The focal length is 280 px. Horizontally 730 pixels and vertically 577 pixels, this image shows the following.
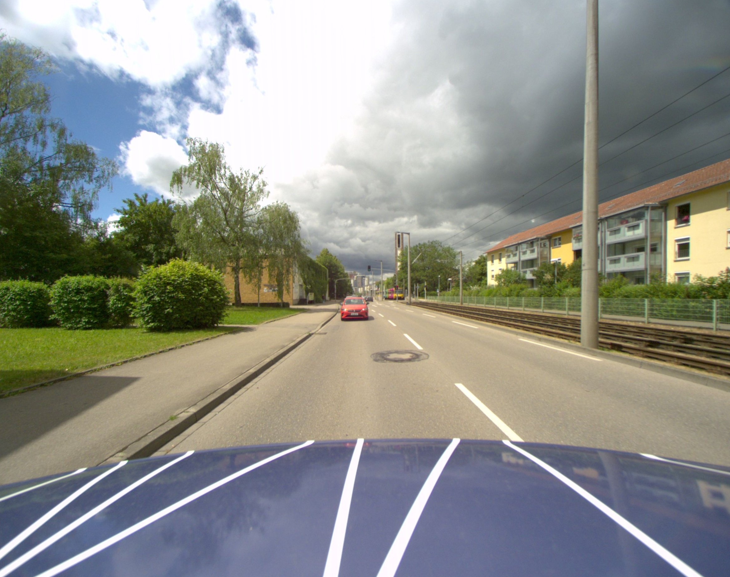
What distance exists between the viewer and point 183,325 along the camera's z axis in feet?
32.9

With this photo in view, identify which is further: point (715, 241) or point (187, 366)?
point (715, 241)

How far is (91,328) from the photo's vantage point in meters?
10.7

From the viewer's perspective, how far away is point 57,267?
708 inches

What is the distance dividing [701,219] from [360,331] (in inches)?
1056

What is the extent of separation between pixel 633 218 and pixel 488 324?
23.2 metres

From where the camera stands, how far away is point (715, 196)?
20.3m

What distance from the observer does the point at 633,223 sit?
24145mm

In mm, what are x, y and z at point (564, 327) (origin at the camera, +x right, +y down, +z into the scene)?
(9415, 1867, 13511)

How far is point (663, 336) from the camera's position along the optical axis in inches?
425

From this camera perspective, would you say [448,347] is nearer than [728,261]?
Yes

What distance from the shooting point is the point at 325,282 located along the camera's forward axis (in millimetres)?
68556

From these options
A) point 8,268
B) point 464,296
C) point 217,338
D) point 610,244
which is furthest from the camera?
point 464,296

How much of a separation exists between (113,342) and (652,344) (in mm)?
16148

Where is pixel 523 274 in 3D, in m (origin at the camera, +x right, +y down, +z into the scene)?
(19.85, -1.69, 35.97)

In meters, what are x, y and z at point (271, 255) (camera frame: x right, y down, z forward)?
(-7.87, -2.70, 23.65)

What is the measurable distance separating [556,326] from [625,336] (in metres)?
3.22

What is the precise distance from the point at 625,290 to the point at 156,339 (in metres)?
23.2

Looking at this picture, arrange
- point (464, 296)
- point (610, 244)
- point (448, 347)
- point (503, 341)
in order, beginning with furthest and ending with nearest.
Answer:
point (464, 296)
point (610, 244)
point (503, 341)
point (448, 347)

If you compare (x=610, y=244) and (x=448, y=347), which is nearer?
(x=448, y=347)

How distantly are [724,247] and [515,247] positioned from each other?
23.3m

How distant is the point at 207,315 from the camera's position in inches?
408

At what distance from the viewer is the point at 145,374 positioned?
5639 millimetres
